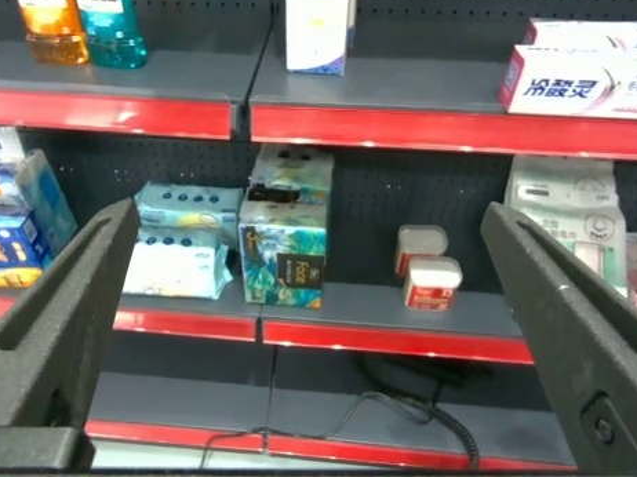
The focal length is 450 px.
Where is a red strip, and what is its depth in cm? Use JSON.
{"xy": [440, 131], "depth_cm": 49.0}
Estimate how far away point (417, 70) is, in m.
0.560
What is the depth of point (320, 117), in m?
0.494
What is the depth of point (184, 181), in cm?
93.5
